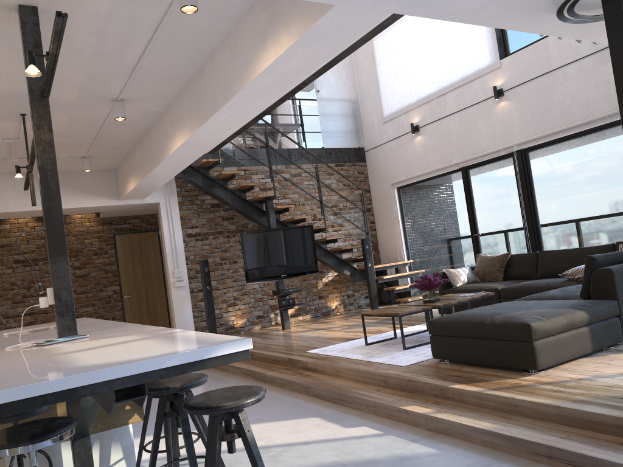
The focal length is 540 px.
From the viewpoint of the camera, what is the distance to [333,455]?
3165 mm

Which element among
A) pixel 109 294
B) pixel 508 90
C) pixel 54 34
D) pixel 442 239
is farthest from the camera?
pixel 109 294

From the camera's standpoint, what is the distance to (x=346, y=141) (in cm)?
987

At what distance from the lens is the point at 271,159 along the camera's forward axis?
7980 millimetres

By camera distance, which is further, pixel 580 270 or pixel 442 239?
pixel 442 239

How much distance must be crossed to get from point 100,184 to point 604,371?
6.71 m

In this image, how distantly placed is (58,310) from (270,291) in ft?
19.2

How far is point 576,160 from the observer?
662 cm

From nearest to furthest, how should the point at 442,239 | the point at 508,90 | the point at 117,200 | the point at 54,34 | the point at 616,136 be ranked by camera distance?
1. the point at 54,34
2. the point at 616,136
3. the point at 508,90
4. the point at 117,200
5. the point at 442,239

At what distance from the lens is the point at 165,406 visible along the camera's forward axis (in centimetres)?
277

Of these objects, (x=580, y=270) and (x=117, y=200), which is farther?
(x=117, y=200)

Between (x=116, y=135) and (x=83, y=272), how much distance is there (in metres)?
3.84

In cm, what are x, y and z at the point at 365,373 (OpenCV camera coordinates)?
(44, 107, 438)

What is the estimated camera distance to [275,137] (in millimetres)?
9331

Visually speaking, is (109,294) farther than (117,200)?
Yes

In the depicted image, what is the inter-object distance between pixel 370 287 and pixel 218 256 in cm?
245

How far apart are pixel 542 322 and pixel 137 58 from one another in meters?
3.50

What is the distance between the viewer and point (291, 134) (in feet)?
31.2

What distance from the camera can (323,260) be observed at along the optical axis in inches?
347

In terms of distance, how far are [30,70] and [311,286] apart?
700cm

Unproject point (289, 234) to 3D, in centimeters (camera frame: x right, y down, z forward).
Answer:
(-32, -11, 807)

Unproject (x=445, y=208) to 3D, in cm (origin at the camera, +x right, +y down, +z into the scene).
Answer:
(213, -53, 858)

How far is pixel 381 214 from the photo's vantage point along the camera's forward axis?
9888mm
